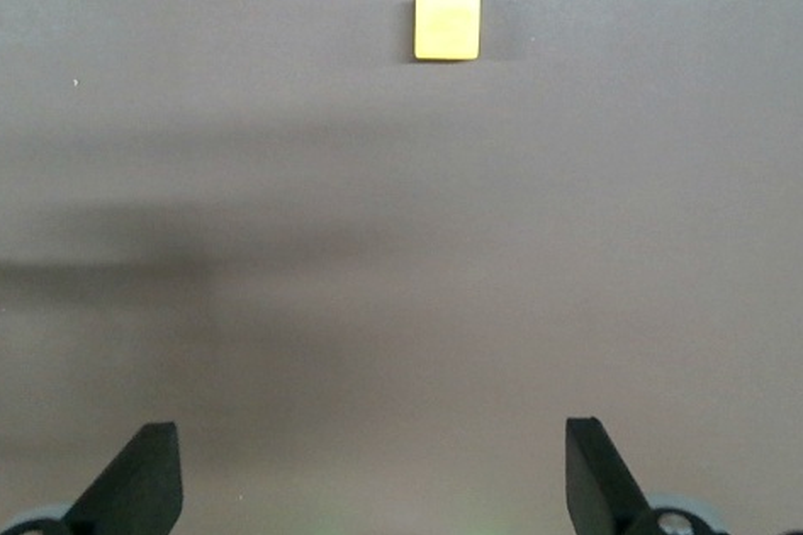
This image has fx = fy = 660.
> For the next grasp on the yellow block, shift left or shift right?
right
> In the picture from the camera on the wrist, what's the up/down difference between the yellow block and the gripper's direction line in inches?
up: 6.1
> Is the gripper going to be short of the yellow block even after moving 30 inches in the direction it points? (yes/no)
No
